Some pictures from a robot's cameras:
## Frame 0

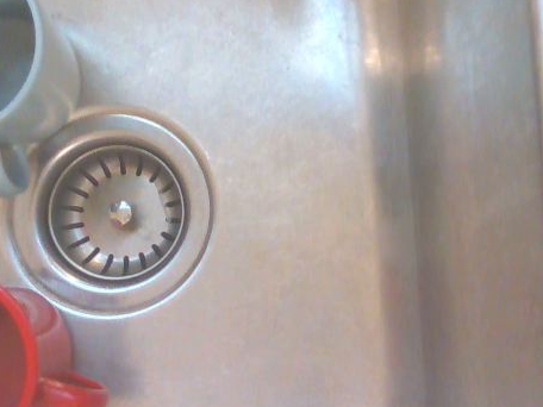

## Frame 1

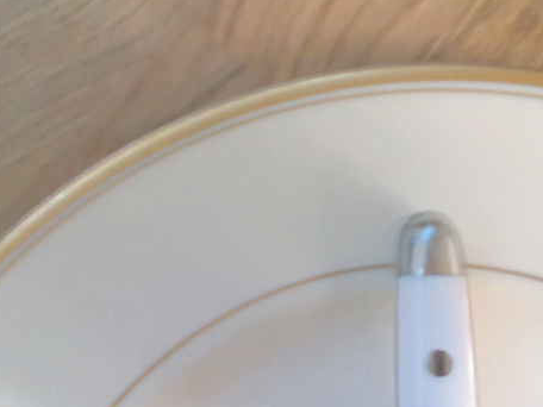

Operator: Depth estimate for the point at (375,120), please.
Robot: That's 6.2 in.
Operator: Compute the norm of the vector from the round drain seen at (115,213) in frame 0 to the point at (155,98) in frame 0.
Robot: I'd say 2.6 in.
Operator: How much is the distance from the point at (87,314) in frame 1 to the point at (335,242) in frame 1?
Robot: Estimated: 2.2 in.
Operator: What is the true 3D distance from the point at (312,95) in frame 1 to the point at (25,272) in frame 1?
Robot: approx 2.9 in
